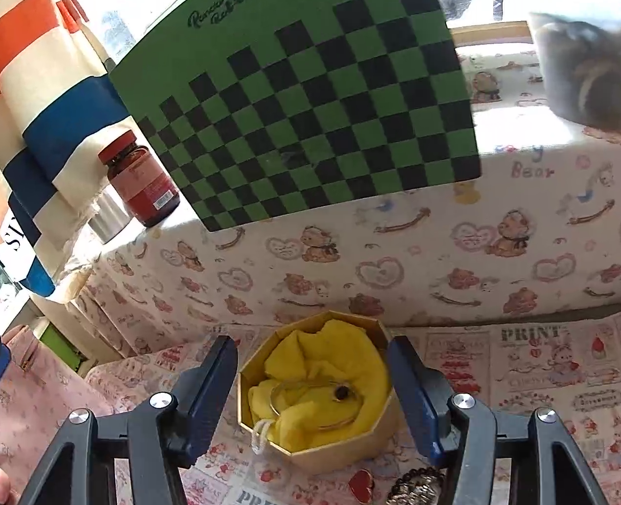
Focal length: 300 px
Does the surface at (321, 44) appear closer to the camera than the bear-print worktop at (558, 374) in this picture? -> Yes.
